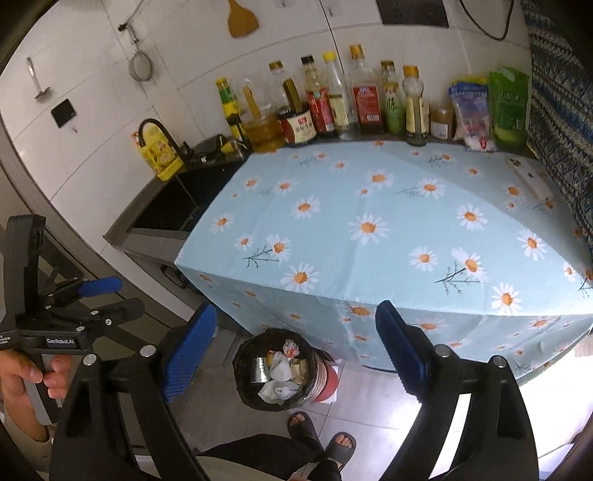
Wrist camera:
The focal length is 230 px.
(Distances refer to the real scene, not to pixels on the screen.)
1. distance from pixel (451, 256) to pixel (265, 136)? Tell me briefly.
Best guess: 0.571 meters.
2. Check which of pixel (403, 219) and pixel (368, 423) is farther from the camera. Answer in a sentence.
It's pixel (368, 423).
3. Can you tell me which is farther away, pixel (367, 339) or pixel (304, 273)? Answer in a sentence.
The farther one is pixel (367, 339).
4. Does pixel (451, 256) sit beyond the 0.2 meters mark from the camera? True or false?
True
